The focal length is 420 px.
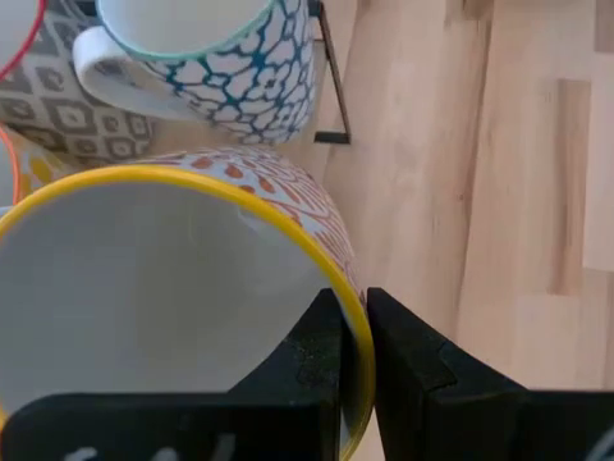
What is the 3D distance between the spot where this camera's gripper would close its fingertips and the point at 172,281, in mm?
70

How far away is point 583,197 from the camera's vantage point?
354 millimetres

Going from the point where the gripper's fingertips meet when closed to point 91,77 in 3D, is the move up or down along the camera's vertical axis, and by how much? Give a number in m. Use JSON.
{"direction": "up", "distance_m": 0.090}

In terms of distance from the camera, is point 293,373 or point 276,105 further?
point 276,105

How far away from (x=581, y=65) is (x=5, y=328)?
471mm

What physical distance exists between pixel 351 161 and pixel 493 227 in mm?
145

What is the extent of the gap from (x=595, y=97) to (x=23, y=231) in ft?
1.472

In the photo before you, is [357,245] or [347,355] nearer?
[347,355]

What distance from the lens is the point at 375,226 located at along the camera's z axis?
38.7 centimetres

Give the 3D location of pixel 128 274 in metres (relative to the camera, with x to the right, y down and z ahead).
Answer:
(-0.056, 0.014, 0.132)

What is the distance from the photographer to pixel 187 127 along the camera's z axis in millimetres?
279

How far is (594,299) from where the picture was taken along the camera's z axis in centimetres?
33.3

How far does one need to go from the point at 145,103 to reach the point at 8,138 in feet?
0.238

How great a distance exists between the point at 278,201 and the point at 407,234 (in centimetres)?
30.4

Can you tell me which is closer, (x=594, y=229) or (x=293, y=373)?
(x=293, y=373)

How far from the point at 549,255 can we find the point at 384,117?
0.198 metres

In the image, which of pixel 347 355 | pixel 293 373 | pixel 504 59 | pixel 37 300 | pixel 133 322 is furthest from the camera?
pixel 504 59

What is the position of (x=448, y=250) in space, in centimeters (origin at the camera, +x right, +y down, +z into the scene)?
(12.6, 1.8, 36.7)

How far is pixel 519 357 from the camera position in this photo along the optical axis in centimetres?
33.4

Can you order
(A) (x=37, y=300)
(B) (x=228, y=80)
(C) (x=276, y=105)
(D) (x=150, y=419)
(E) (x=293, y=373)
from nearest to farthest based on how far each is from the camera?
(D) (x=150, y=419), (E) (x=293, y=373), (A) (x=37, y=300), (B) (x=228, y=80), (C) (x=276, y=105)

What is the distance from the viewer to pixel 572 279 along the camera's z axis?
340 millimetres

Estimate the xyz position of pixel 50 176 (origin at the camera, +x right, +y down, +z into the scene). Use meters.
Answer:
(-0.110, -0.023, 0.179)

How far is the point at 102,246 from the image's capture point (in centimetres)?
12.0

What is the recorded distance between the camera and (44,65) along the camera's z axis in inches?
7.37

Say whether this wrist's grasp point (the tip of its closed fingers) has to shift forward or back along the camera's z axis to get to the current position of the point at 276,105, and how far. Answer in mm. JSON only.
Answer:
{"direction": "forward", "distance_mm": 101}

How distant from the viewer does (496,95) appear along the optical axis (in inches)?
15.46

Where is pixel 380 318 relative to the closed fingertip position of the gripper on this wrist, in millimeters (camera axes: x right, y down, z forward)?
(2, -1, -23)
